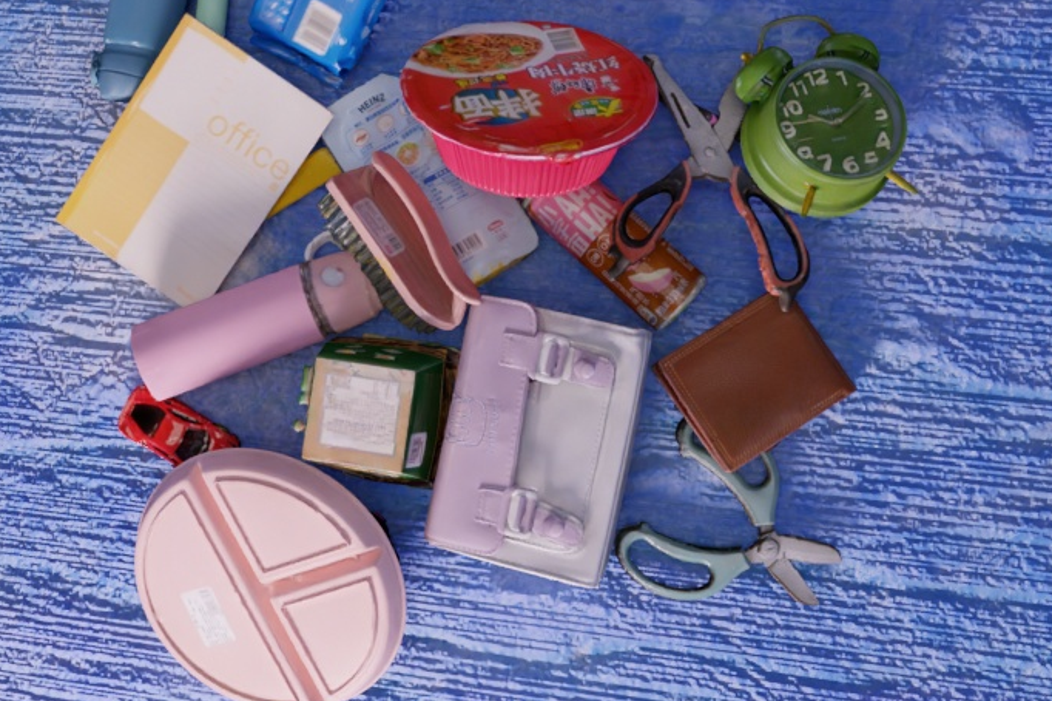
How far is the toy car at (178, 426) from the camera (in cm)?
116.1
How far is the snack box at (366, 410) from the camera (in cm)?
109.4
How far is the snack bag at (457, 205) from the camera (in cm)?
113.4
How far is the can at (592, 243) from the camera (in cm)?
109.4
